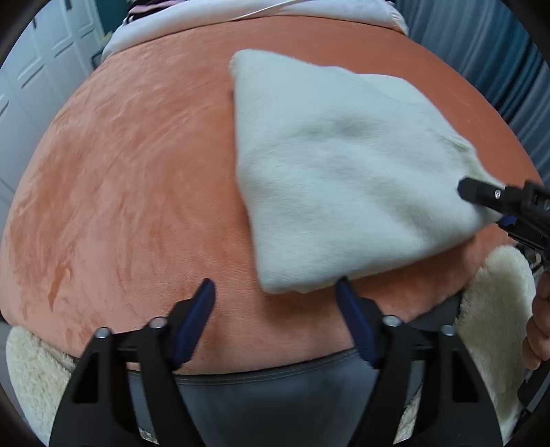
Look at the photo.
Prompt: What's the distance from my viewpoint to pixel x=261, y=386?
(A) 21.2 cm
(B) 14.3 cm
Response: (B) 14.3 cm

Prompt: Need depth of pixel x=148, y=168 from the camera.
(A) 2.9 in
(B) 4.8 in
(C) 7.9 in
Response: (C) 7.9 in

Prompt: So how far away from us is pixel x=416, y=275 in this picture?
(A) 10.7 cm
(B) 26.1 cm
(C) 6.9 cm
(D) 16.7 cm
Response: (D) 16.7 cm

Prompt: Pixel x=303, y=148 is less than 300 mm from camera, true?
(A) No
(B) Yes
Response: (B) Yes

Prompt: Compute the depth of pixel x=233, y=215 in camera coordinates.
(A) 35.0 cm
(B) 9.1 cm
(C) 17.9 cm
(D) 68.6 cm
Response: (C) 17.9 cm

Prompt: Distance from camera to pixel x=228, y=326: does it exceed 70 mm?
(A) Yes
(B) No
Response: (A) Yes

